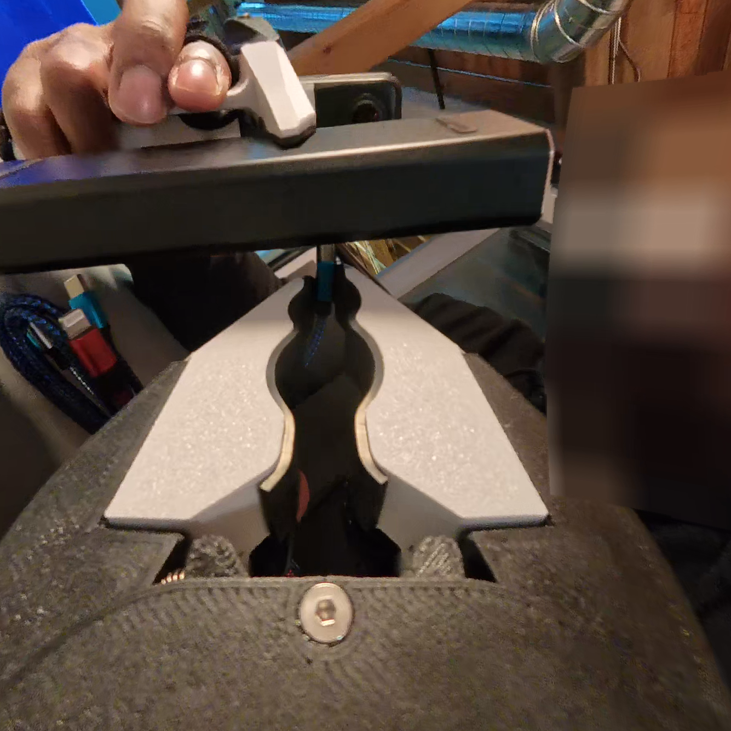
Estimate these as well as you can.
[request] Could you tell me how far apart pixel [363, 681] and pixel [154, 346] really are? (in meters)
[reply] Looks like 0.34 m.
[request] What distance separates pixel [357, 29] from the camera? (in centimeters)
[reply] Roughly 154 cm.
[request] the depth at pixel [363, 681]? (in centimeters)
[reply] 5 cm, roughly.
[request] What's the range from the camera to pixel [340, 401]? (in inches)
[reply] Estimated at 17 in.
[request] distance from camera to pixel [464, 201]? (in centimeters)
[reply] Around 11 cm.
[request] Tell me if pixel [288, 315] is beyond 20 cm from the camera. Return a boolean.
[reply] False
